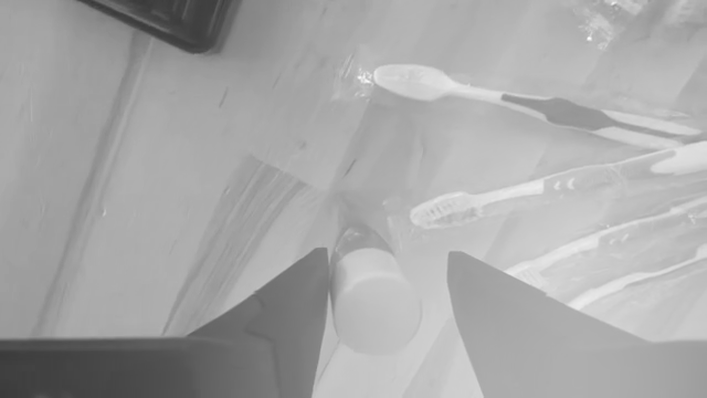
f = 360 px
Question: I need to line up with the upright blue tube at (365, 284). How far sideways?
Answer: 0.8 centimetres left.

